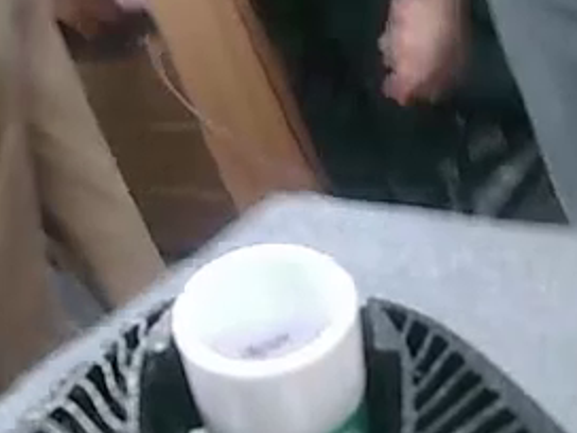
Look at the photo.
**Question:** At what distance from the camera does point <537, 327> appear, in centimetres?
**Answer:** 59.1

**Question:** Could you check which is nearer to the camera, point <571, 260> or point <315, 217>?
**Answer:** point <571, 260>

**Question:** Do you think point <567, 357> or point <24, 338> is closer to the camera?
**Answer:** point <567, 357>

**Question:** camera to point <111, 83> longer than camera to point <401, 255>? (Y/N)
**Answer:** Y.

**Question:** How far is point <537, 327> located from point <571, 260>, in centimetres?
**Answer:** 7.9

